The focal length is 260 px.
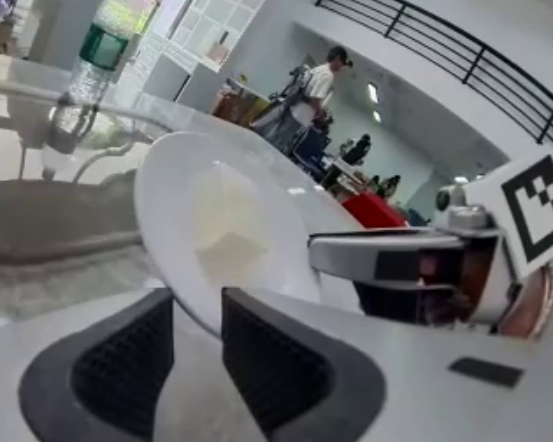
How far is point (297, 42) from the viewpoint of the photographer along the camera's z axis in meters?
4.814

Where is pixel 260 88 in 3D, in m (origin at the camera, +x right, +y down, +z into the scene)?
(-0.220, -2.686, 5.010)

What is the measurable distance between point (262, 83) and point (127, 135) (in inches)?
209.22

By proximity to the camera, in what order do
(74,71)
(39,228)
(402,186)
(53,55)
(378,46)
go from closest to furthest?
1. (39,228)
2. (74,71)
3. (53,55)
4. (378,46)
5. (402,186)

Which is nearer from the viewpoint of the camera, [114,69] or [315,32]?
[114,69]

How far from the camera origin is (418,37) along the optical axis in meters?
3.805

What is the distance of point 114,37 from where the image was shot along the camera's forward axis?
257 millimetres

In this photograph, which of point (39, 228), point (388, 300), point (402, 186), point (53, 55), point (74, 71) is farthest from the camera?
point (402, 186)

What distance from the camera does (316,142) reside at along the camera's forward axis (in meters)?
3.585

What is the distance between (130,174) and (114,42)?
201 millimetres

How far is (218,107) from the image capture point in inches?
142.07

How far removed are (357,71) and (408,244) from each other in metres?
6.467

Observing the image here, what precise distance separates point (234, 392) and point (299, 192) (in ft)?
1.956

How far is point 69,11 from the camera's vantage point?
0.842m

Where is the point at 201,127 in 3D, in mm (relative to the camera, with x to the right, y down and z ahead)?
(-180, -229, 602)

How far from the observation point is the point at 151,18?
9.527 ft

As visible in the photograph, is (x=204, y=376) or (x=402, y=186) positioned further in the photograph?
(x=402, y=186)

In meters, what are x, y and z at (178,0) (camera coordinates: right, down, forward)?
(-1.216, -3.080, 2.693)

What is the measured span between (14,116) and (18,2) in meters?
2.721

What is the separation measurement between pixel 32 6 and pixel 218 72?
202.8cm

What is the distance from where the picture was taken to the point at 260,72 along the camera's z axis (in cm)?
465.9

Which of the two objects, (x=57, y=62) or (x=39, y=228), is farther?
(x=57, y=62)

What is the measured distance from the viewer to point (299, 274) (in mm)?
201
